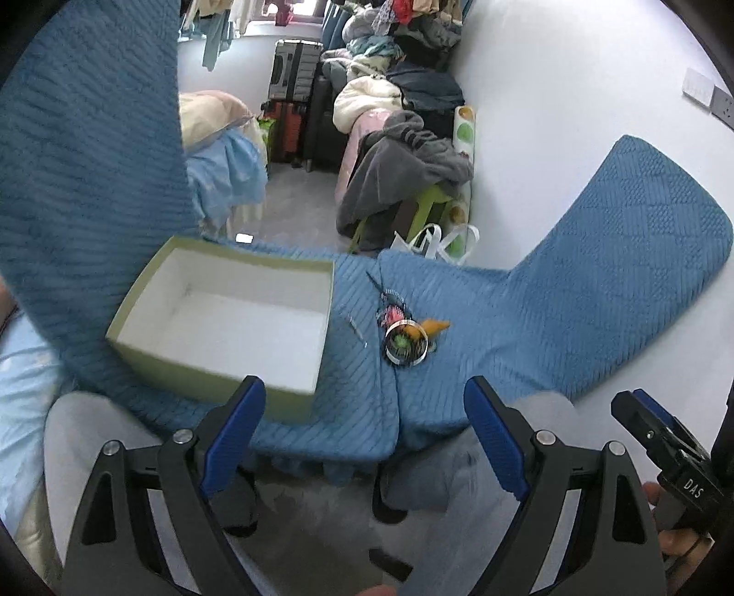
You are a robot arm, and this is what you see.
Give me the range from the camera to the surface at [430, 277]. Round it.
approx. 56 cm
Point to a blue cover, then give the depth in cm. If it isn't there, say 'none'.
[482, 321], 52 cm
